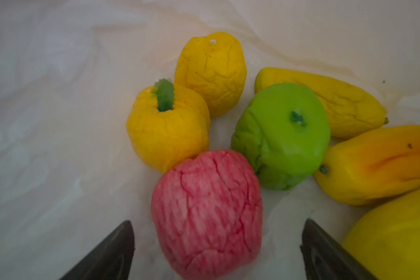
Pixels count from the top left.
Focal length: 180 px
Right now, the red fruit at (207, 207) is 1.3cm from the gripper tips.
